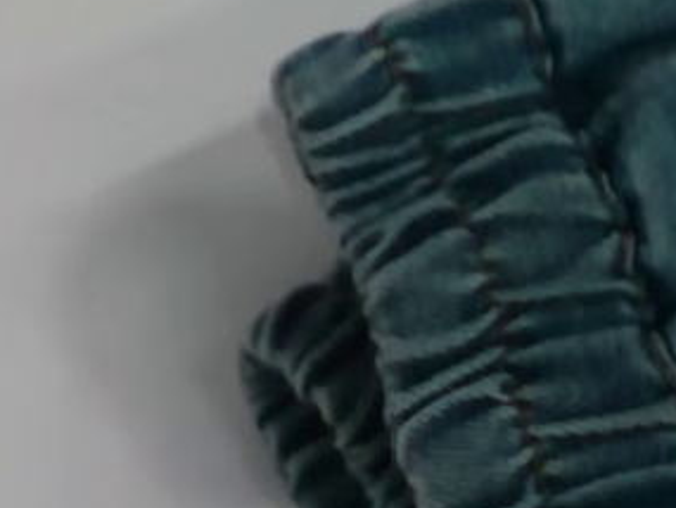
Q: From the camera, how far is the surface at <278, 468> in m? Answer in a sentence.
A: Along the camera's viewing axis, the surface at <278, 468> is 0.224 m out.
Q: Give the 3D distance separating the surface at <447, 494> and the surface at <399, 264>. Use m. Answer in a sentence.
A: From the surface at <447, 494> to the surface at <399, 264> it is 0.033 m.
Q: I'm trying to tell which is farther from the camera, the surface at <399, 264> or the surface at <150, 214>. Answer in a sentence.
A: Seen from the camera, of the surface at <399, 264> and the surface at <150, 214> the further one is the surface at <150, 214>.
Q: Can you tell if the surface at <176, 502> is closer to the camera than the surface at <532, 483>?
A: nope
